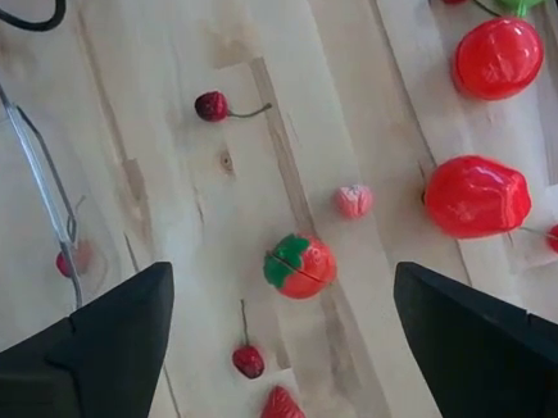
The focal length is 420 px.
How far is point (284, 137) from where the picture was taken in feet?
1.008

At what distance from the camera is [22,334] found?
28.3 cm

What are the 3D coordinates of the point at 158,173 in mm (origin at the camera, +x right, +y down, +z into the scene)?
(-87, -26, 297)

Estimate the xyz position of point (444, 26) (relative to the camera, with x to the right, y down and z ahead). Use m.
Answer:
(0.125, -0.139, 0.323)

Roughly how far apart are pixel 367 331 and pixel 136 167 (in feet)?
0.672

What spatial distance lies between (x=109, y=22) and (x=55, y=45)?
0.140ft

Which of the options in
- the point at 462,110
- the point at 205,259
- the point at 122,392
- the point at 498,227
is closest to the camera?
the point at 122,392

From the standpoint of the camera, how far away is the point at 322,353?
0.995ft

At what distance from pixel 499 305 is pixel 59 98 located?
0.307m

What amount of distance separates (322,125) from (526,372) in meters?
0.259

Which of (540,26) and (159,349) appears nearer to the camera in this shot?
(159,349)

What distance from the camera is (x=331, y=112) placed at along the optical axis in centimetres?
31.1

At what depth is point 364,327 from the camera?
1.007 ft

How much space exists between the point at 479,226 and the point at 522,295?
0.089m

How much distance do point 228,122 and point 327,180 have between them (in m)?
0.083

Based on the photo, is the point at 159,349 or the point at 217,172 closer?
the point at 159,349

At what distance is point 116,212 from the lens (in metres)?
0.293

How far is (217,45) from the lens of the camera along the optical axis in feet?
1.001

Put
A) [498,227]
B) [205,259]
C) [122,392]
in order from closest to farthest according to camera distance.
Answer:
[122,392], [498,227], [205,259]

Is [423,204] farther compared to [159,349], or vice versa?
[423,204]

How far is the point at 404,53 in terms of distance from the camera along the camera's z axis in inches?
12.55

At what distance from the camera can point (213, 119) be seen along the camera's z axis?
0.949ft

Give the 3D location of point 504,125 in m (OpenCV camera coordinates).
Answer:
(0.170, -0.064, 0.324)
